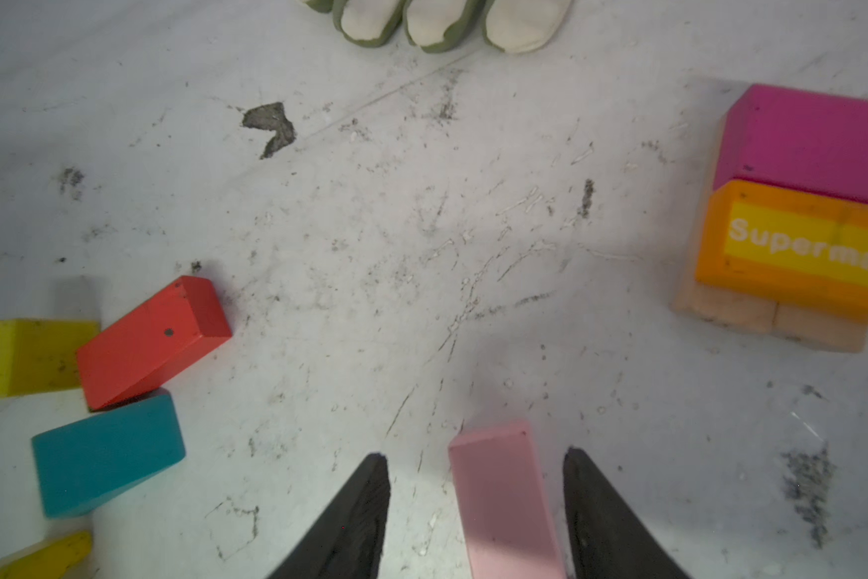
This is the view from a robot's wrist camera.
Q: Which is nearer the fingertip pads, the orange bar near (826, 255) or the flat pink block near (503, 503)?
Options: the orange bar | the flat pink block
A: the flat pink block
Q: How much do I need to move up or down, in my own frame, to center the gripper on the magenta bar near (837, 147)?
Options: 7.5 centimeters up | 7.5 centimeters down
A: 7.5 centimeters up
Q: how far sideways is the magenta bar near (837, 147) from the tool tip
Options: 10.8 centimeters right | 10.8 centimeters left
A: 10.8 centimeters right
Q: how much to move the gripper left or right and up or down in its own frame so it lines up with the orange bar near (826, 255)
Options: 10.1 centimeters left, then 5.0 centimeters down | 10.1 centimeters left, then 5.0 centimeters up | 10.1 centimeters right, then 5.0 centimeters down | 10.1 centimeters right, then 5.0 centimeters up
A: 10.1 centimeters right, then 5.0 centimeters up
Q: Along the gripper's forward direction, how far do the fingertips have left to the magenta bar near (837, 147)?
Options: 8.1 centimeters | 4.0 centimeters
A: 4.0 centimeters
